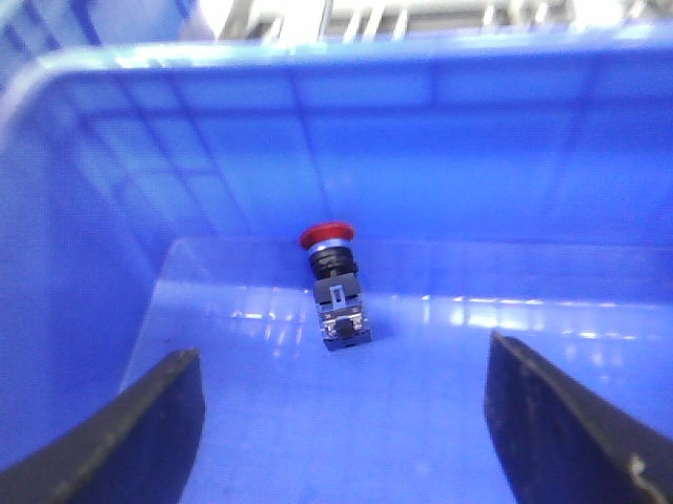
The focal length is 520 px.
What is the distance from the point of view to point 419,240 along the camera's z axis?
36.7 centimetres

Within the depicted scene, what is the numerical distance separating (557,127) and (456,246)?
11.8cm

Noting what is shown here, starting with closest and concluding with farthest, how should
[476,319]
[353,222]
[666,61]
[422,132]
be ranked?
[666,61]
[422,132]
[476,319]
[353,222]

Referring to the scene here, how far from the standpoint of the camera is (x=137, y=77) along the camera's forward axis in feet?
0.884

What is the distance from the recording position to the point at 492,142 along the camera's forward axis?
27.8 centimetres

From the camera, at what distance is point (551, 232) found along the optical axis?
1.117 feet

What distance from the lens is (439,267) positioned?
0.358 m

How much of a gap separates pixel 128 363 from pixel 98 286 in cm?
6.4

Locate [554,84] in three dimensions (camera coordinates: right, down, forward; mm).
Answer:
(103, -73, 243)

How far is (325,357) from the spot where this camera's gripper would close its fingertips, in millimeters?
226

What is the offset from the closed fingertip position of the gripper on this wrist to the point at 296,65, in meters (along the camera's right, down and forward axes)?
(-0.021, -0.116, 0.134)

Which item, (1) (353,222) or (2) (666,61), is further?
(1) (353,222)

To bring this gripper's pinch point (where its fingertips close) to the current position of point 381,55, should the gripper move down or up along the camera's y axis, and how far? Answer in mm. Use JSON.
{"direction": "up", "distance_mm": 118}

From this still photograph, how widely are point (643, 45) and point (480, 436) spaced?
0.216 metres

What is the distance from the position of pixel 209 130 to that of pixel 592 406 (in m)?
0.256

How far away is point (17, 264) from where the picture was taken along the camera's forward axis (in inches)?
10.18

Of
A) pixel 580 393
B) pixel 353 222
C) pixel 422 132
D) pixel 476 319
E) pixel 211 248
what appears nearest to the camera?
pixel 580 393

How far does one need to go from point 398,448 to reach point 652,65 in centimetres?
23.5

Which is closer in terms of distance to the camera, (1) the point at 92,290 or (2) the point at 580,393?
(2) the point at 580,393

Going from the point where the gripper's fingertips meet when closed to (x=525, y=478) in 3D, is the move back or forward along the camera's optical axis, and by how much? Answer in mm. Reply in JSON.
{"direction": "back", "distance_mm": 20}

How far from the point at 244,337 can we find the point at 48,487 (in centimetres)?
28.9

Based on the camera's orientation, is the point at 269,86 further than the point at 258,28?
No

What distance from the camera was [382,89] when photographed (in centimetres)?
25.7

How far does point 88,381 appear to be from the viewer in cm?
31.3

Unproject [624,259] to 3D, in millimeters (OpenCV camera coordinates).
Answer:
(189, 13, 340)

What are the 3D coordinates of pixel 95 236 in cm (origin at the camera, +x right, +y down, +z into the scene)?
(-14.4, -0.2, 31.5)

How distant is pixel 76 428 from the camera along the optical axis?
8.2 centimetres
